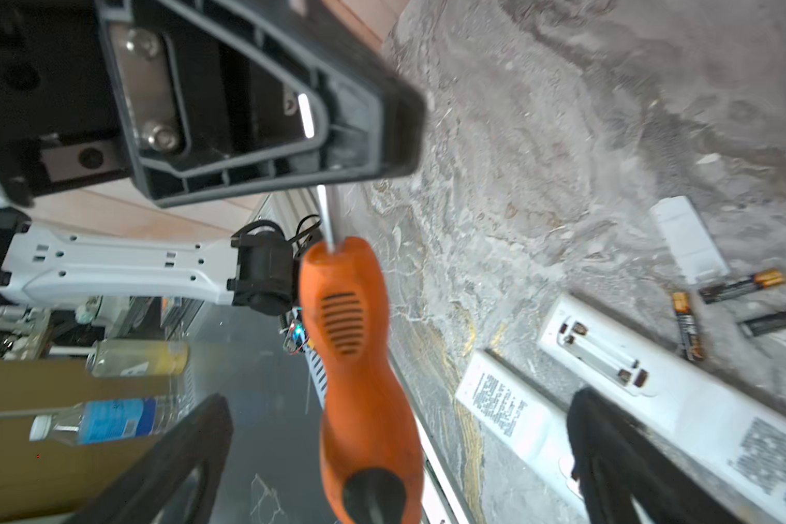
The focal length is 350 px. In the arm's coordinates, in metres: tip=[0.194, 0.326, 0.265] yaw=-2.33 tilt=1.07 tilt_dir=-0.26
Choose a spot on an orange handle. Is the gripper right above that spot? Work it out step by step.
Orange handle: pixel (356, 366)
Where the gripper would land: (391, 412)
Offset right in the picture ~ 0.000 m
Offset up in the picture ~ 0.010 m
Picture right, in the arm's axes = (cos(yaw), sin(yaw)) = (cos(-2.33), sin(-2.33)) = (-0.688, -0.725)
Picture up, in the arm's axes = (-sin(yaw), cos(yaw)) = (0.725, -0.688)
Move = offset right * picture right + offset up * picture up = 0.000 * (-0.688, -0.725) + 0.010 * (0.725, -0.688) = (0.007, -0.007) m
Goal = tip + move = (0.194, 0.326) + (0.007, -0.007) = (0.201, 0.319) m
Distance to move = sqrt(0.007**2 + (-0.007)**2) = 0.010 m
Lined up (within 0.02 m)? 0.010 < 0.02, so yes
